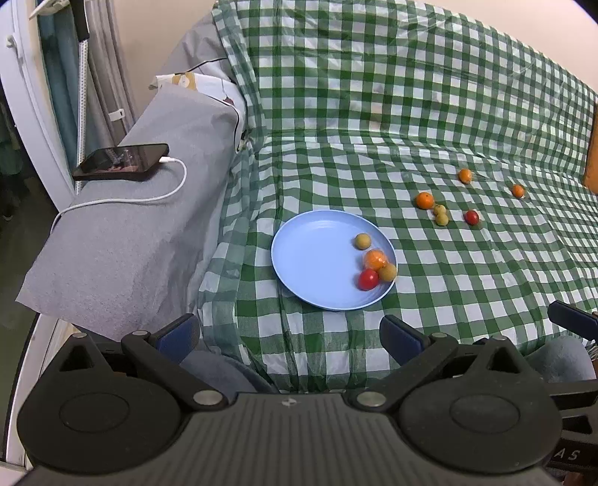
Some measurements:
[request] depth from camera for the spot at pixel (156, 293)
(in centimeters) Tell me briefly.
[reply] Depth: 28.4 cm.
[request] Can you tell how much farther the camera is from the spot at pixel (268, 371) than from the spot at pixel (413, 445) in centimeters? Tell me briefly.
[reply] About 28.6 cm further away.
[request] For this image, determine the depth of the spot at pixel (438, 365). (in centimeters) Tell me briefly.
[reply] Looks like 7.1 cm.
